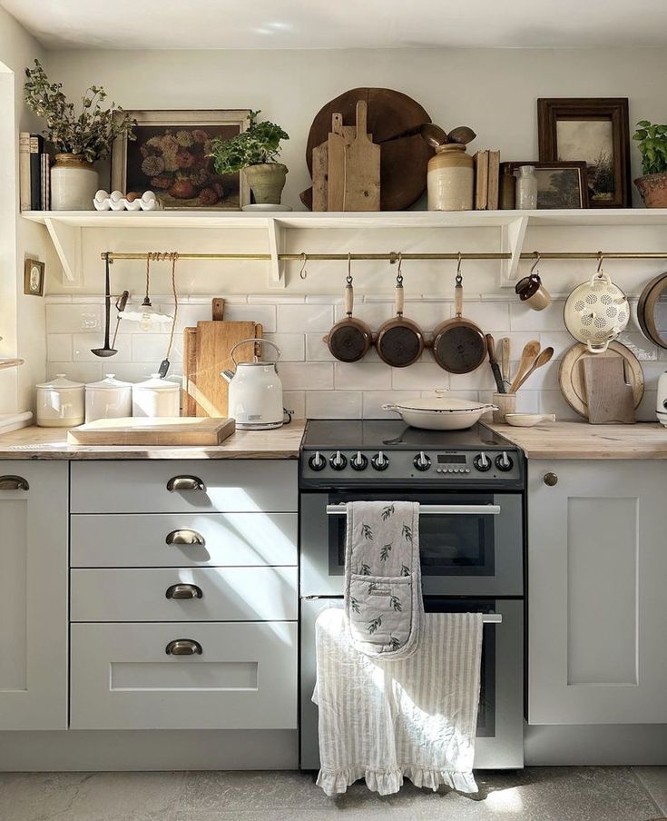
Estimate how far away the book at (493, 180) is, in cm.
255.3
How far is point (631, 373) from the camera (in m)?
2.783
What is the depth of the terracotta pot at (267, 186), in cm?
259.0
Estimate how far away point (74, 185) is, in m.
2.619
